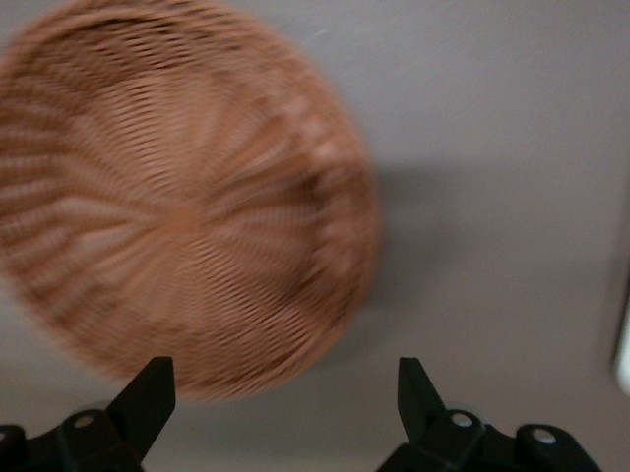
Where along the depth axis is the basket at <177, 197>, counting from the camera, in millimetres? Depth: 305 millimetres.
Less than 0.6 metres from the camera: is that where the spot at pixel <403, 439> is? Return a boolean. true
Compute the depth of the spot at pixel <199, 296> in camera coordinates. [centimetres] It's 33.2 centimetres away.
